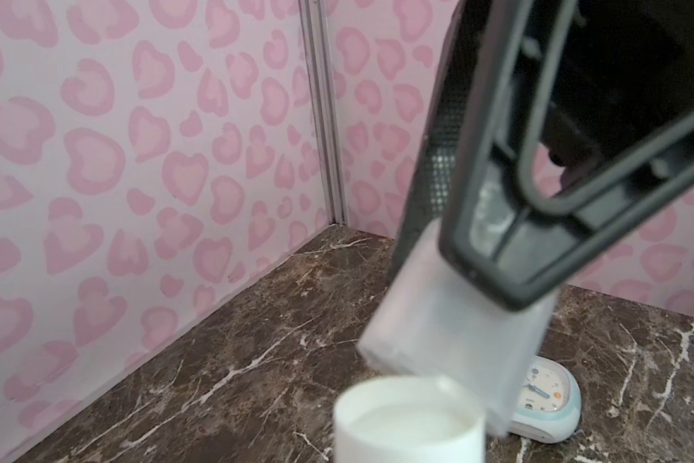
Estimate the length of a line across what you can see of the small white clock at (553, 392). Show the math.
True size ≈ 8.6 cm
Endpoints: (538, 441), (562, 365)
Apparent size = √((562 - 538)² + (441 - 365)²) = 80 px
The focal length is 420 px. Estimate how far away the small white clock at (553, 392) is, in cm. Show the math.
Depth = focal length × true size / apparent size = 420 × 8.6 / 80 = 45.1 cm
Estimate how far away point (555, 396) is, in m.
0.455
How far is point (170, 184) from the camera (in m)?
0.592
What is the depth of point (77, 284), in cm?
51.5
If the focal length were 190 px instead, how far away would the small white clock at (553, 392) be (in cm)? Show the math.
Depth = focal length × true size / apparent size = 190 × 8.6 / 80 = 20.4 cm
